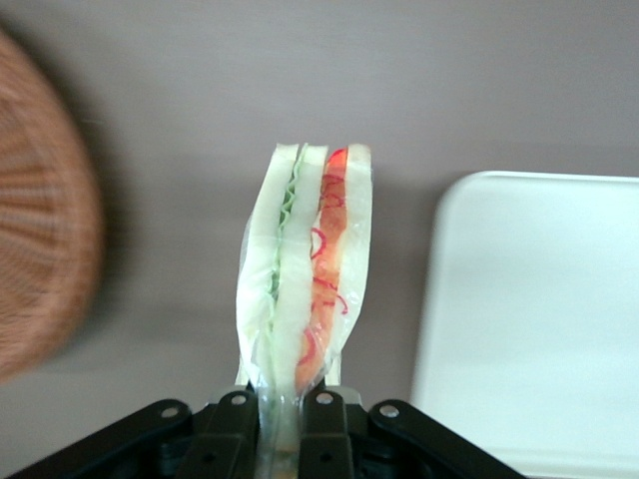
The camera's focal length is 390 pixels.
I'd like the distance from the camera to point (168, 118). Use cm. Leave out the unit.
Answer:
28.0
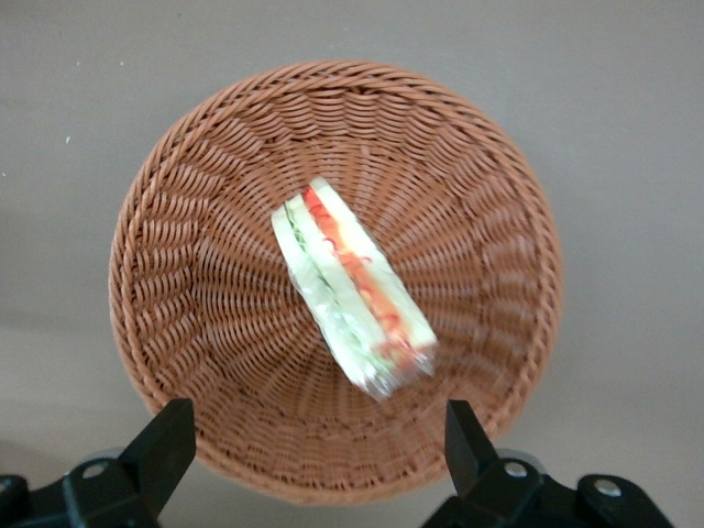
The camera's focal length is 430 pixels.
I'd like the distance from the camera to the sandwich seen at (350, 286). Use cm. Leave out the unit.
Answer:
23.4
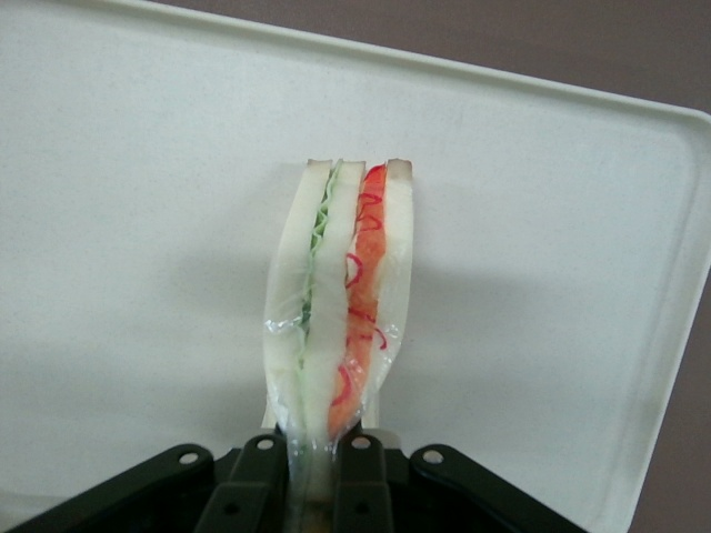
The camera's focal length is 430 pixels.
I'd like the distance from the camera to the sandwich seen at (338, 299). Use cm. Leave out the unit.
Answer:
13.6
